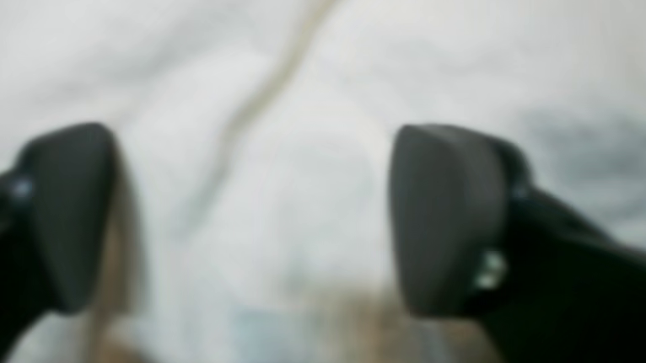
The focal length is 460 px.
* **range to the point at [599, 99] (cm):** 13.0
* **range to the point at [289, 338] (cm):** 11.8
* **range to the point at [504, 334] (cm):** 8.3
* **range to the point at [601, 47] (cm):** 13.2
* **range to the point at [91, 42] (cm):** 10.0
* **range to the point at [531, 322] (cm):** 7.7
